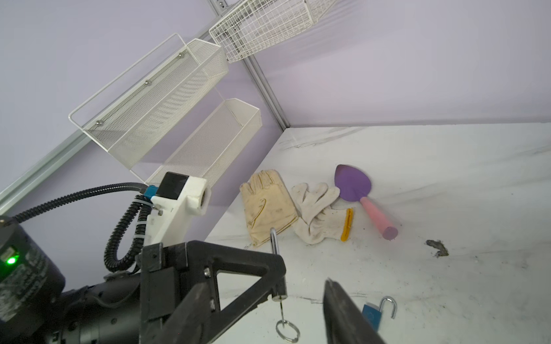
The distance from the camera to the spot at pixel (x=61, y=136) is 44 cm.
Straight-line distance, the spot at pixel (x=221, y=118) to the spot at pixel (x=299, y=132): 28 cm.
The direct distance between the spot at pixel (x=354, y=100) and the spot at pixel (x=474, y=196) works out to 35 cm.
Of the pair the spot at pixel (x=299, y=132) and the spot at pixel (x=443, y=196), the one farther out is the spot at pixel (x=299, y=132).
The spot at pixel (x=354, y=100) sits 63 cm from the camera.
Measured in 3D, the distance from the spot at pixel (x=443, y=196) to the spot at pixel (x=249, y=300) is 40 cm.
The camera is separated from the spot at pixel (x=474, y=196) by 39 cm.
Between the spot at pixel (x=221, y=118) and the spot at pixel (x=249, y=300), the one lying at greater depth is the spot at pixel (x=221, y=118).
